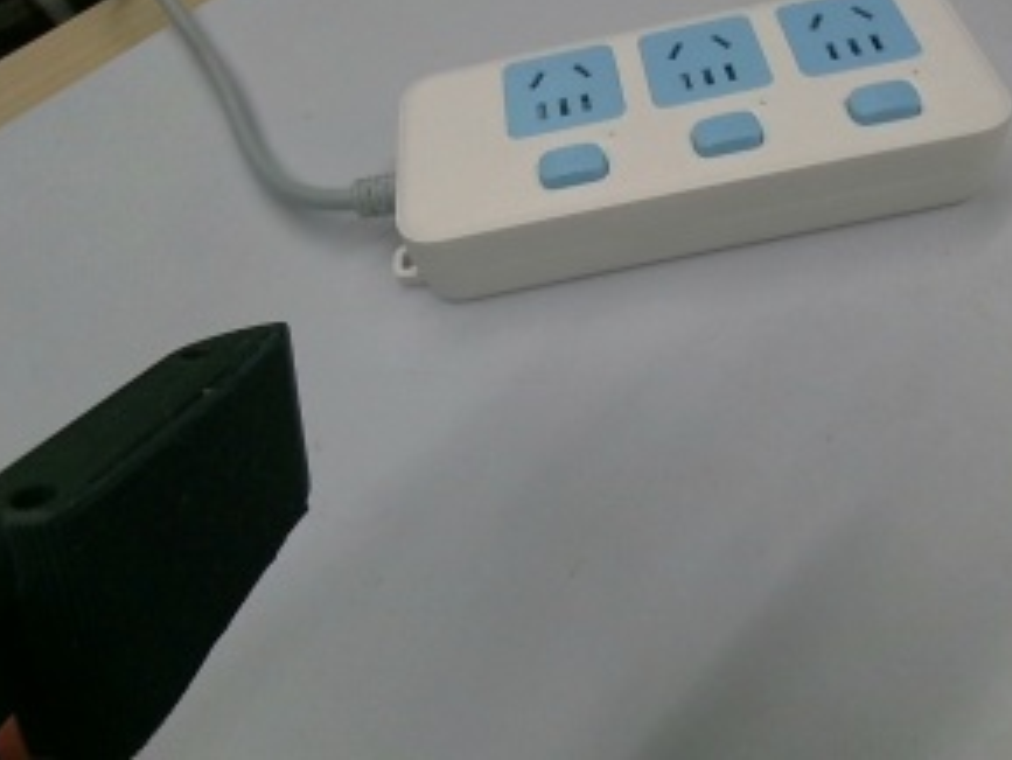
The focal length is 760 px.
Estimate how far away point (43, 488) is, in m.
0.060
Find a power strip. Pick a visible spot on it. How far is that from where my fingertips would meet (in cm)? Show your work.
Where the fingertips would meet: at (681, 390), depth: about 11.4 cm
Power strip: at (793, 117), depth: about 20.5 cm
Ahead = object depth - fingertip depth = 20.5 - 11.4 = 9.1 cm
Right of the fingertips: about 3.8 cm
Down from the fingertips: about -6.8 cm
Distance = sqrt(ahead^2 + right^2 + down^2) = sqrt(9.1^2 + 3.8^2 + (-6.8)^2) = 12.0 cm
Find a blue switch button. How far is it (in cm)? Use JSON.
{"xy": [726, 134], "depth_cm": 20.2}
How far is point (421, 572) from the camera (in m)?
0.180
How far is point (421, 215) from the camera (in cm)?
20.7
